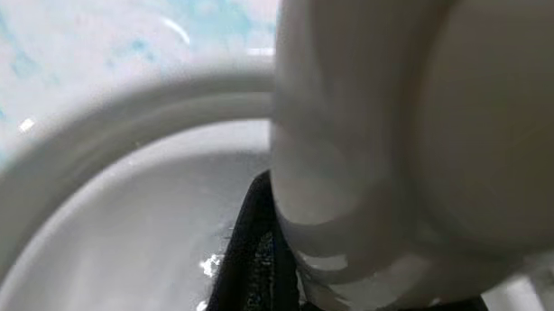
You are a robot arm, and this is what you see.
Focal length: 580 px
> Give me the range from the camera to the point at x=207, y=94. Report lengths in inches.
9.7
> What is the depth value of the point at x=13, y=201 (inches)?
9.5
> the camera and the point at x=170, y=266 less than 7 in apart? (Y/N)
N
> what is distance between the point at x=133, y=28 and the point at x=207, y=94
Report lengths in inches.
1.5
> Say how far the point at x=45, y=273 is from the point at x=170, y=266. Report lengths in inches.
3.1
> What's the camera depth reading for the point at x=110, y=194 (inches)?
11.3
> From where this photo was taken, how far away is the point at x=45, y=273 (inches)?
11.2
> What's the camera's distance to the point at x=133, y=28 (inches)?
9.0
